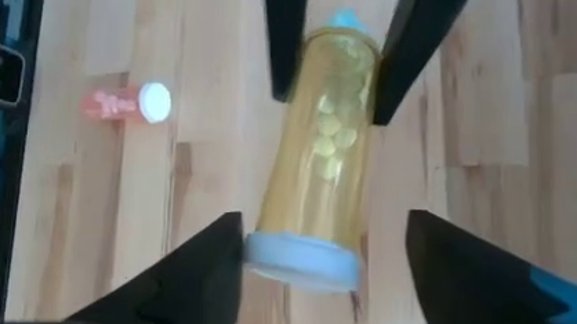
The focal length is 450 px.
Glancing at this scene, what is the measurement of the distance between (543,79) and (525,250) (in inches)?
3.75

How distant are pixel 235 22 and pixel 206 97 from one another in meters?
0.057

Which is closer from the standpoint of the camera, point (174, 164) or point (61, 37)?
point (174, 164)

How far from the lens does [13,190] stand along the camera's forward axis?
1.155 feet

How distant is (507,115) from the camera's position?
0.819 ft

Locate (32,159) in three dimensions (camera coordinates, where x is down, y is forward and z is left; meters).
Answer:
(-0.002, 0.350, 0.201)

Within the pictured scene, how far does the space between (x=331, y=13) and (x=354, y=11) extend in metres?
0.015

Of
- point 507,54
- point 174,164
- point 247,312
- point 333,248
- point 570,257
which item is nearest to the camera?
point 333,248

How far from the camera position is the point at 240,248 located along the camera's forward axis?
9.5cm

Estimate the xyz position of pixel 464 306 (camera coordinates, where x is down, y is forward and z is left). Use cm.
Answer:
(2.6, 7.9, -3.1)

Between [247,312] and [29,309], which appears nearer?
[247,312]

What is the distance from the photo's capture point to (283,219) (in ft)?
0.301

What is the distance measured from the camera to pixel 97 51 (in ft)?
1.138

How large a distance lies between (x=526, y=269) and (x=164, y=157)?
0.888 ft

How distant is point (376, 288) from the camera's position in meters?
0.257

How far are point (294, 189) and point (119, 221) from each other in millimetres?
255

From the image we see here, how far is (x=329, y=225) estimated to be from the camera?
0.299ft

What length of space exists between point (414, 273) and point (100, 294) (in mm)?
272

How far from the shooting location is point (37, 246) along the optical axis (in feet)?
1.096

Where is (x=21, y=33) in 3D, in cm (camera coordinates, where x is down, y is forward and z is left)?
(-10.6, 36.5, 22.1)

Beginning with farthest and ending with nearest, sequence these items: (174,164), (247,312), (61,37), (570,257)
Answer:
(61,37)
(174,164)
(247,312)
(570,257)

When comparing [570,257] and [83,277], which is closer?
[570,257]

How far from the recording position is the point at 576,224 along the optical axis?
23.1 centimetres
